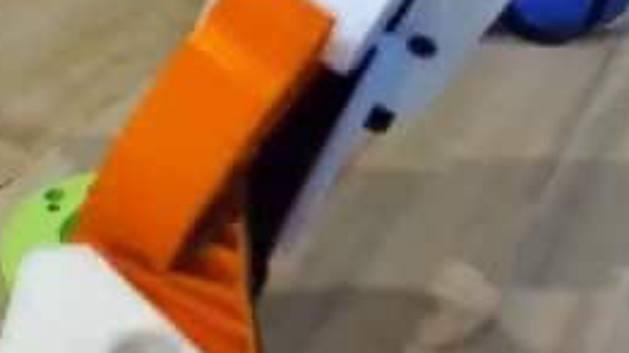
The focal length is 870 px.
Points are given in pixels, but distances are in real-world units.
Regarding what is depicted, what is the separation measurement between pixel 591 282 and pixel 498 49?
204 millimetres

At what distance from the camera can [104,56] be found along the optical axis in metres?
0.52

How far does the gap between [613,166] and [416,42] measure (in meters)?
0.29

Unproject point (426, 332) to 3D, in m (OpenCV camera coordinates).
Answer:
(0.047, 0.066, 0.379)

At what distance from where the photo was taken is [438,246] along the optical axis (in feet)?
1.38

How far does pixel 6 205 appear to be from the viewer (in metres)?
0.41

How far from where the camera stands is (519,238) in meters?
0.43

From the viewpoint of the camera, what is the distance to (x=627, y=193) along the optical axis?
466 mm

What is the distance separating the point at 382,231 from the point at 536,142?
0.12 m

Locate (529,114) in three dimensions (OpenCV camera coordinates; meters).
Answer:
(0.124, -0.037, 0.515)

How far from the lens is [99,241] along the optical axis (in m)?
0.14

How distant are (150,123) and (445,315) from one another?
274mm

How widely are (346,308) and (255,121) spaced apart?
0.26 metres

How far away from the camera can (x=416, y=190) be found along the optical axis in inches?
17.77

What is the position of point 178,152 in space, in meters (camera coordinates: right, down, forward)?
(-0.021, -0.004, 0.135)

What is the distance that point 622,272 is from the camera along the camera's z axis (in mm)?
420

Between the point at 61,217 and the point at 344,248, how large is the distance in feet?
0.43

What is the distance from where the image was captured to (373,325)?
37.9cm
